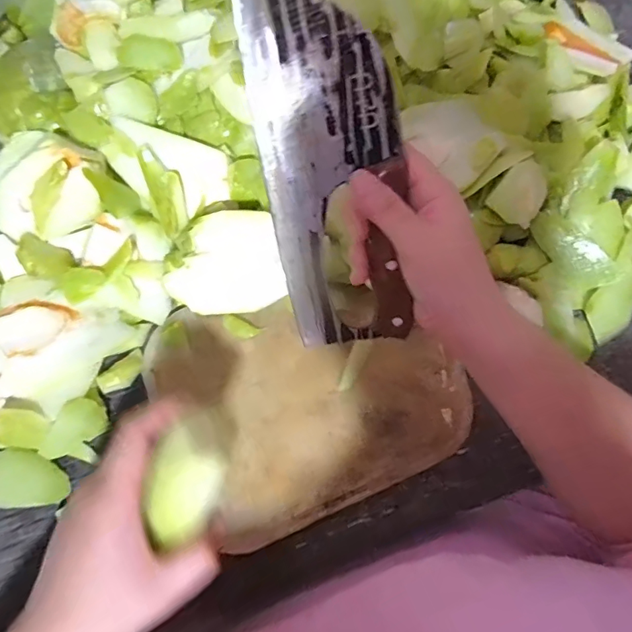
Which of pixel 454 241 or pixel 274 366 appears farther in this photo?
pixel 274 366

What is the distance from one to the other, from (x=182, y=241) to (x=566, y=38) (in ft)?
1.318

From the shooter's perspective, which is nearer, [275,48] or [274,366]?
[275,48]

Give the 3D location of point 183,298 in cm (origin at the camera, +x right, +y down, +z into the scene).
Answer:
(-10.6, -1.6, 38.4)

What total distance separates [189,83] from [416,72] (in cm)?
19.0

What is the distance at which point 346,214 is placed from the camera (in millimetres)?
290

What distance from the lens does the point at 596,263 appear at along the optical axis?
39.1 cm

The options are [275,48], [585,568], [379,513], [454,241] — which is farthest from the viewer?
[379,513]

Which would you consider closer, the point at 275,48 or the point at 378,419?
the point at 275,48

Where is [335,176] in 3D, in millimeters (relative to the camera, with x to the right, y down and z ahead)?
(12, -85, 280)

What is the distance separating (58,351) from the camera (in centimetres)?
38.5

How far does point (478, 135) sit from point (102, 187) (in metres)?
0.308

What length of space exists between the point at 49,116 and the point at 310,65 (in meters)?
0.247

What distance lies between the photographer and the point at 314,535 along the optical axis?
0.369 m

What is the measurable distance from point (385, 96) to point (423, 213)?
70mm

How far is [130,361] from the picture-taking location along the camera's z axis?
0.400 m

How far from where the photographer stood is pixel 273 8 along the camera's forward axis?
0.232 m

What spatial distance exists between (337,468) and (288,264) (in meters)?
0.164

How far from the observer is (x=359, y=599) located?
1.123ft

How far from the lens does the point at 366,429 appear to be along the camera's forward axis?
0.380 m

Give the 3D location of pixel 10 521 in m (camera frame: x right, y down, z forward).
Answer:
(-0.226, 0.150, 0.376)

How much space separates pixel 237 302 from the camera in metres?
0.393

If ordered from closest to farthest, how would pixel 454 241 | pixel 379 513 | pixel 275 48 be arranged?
1. pixel 275 48
2. pixel 454 241
3. pixel 379 513
